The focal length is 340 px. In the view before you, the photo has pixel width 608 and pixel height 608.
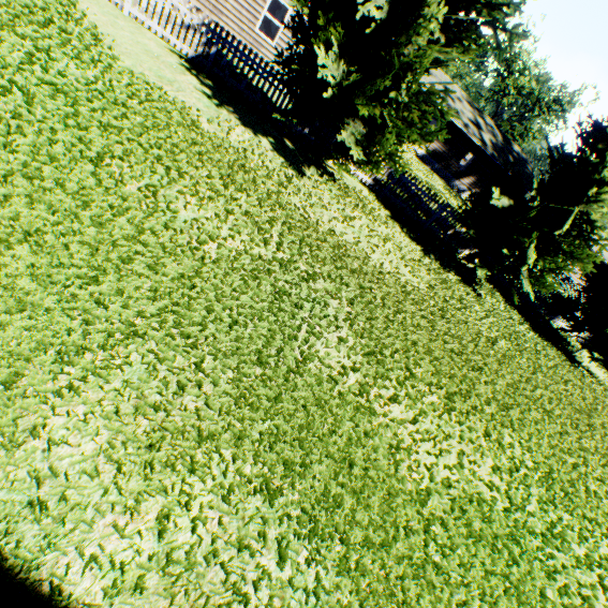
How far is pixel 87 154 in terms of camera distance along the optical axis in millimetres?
4741

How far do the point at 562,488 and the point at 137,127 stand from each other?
10423 millimetres

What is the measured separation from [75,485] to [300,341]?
3.09 m

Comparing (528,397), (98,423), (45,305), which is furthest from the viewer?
(528,397)

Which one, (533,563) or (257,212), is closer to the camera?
(533,563)

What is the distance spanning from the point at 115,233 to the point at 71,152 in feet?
5.10

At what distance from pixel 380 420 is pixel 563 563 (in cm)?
359

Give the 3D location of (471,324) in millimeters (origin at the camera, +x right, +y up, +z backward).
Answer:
(4805, -597, -9976)

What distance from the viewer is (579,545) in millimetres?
5757

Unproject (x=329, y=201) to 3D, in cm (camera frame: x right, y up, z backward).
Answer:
(72, 291, -985)

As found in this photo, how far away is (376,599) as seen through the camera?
3052 mm

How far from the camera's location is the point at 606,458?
939 centimetres

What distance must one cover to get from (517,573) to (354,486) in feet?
8.81

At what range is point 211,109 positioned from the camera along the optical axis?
8990 millimetres

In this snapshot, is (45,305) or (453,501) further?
(453,501)

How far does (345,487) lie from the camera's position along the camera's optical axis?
12.0 feet

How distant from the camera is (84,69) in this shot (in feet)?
20.5

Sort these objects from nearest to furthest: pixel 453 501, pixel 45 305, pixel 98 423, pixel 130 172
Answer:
pixel 98 423 → pixel 45 305 → pixel 453 501 → pixel 130 172

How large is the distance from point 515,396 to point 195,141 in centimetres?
926

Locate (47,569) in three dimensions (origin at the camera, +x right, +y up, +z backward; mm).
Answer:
(-1574, -1633, -2028)

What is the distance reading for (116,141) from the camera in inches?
213

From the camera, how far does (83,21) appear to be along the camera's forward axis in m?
7.61
